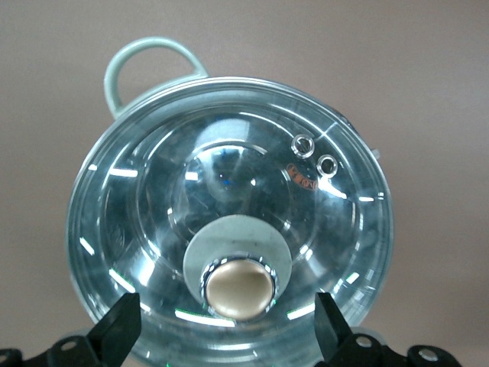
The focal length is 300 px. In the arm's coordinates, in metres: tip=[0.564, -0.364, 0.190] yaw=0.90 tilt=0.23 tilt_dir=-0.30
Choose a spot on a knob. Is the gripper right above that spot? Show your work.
Knob: pixel (238, 287)
Where the gripper would land: (228, 295)
Gap right in the image ≈ 0.005 m
Gap up in the image ≈ 0.004 m
Image right, in the arm's axes = (cos(yaw), sin(yaw)) = (cos(0.90), sin(0.90)) = (0.622, 0.783)
Image up, in the arm's axes = (-sin(yaw), cos(yaw)) = (-0.783, 0.622)
Move = gap right × image right + gap up × image up = 0.005 × (0.622, 0.783) + 0.004 × (-0.783, 0.622) = (0.000, 0.006) m
Target = tip + move = (0.564, -0.364) + (0.000, 0.006) = (0.564, -0.358) m
Length of the move = √(0.000² + 0.006²) = 0.006 m
Lined up (within 0.02 m)? 0.006 < 0.02, so yes
